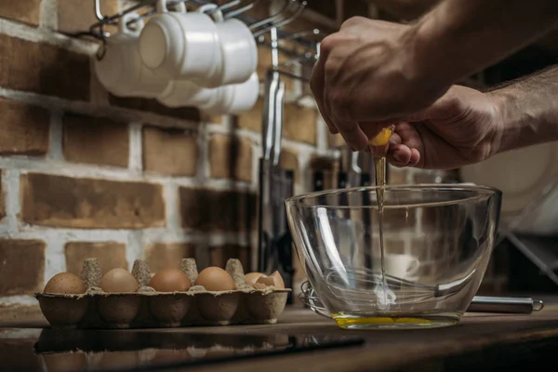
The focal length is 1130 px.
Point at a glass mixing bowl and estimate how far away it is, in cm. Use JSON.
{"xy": [411, 251], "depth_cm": 114.5}
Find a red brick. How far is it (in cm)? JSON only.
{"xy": [89, 203], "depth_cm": 136.3}
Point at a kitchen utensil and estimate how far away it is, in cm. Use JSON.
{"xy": [274, 181], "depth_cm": 154.2}
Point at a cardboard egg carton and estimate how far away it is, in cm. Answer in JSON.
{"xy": [162, 303], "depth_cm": 112.9}
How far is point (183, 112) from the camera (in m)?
1.509
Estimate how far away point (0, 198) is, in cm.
127.5
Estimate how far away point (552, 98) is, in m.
1.320
